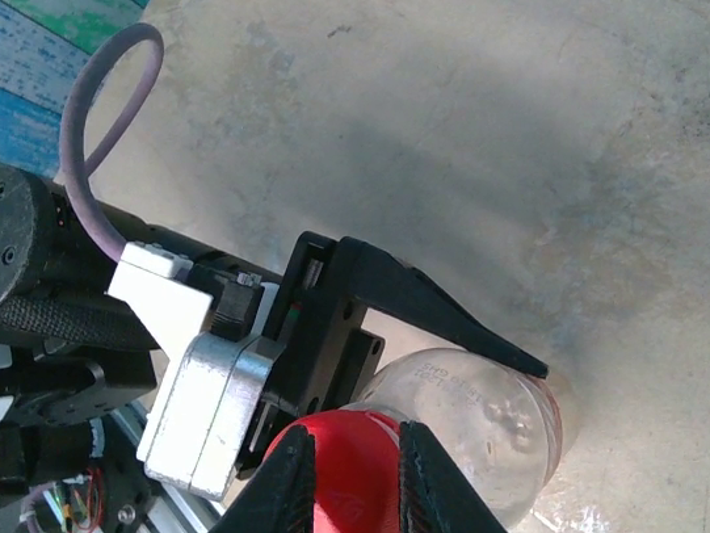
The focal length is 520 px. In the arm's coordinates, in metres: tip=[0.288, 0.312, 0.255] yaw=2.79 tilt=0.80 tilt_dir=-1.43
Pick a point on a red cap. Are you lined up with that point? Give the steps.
Red cap: at (353, 495)
Going straight down, the gripper lands at: (371, 447)
Offset right in the image ≈ -0.003 m
Offset up in the image ≈ -0.009 m
Image right, in the arm's axes = (cos(yaw), sin(yaw)) = (cos(2.79), sin(2.79)) = (-0.939, 0.344)
Image up, in the arm's axes = (-sin(yaw), cos(yaw)) = (-0.344, -0.939)
Move = offset right * image right + offset up * image up = -0.003 * (-0.939, 0.344) + (-0.009) * (-0.344, -0.939) = (0.006, 0.007) m
Goal = tip + move = (0.288, 0.312) + (0.006, 0.007) = (0.294, 0.319) m
Distance to move = sqrt(0.006^2 + 0.007^2) = 0.009 m
Lined up (within 0.02 m)? 0.009 < 0.02, so yes
